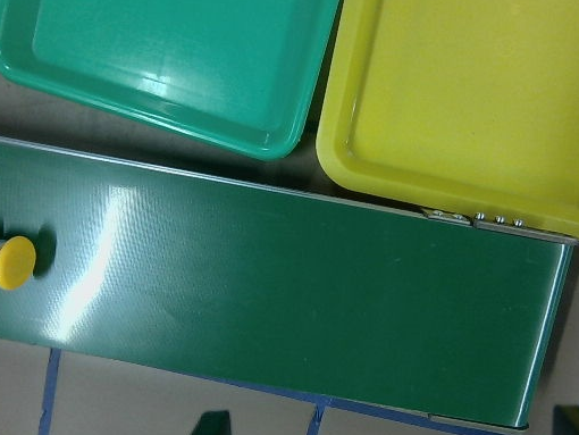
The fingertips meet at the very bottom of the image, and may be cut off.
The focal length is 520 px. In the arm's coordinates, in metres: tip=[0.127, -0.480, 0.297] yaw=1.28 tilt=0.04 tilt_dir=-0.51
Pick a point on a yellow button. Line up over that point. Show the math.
Yellow button: at (13, 264)
Spot straight below the gripper: (369, 270)
Error right in the image ≈ -0.252 m
Error up in the image ≈ 0.012 m
Image right, in the arm's axes = (cos(yaw), sin(yaw)) = (cos(1.28), sin(1.28)) = (0.287, 0.958)
Image up, in the arm's axes = (-sin(yaw), cos(yaw)) = (-0.958, 0.287)
Move = error right · image right + error up · image up = -0.252 · (0.287, 0.958) + 0.012 · (-0.958, 0.287) = (-0.084, -0.238) m
Target = tip + move = (0.127, -0.480) + (-0.084, -0.238) = (0.043, -0.718) m
Length of the move = √((-0.084)² + (-0.238)²) = 0.252 m
Lined up to begin with (within 0.02 m)? 0.252 ≥ 0.02, so no
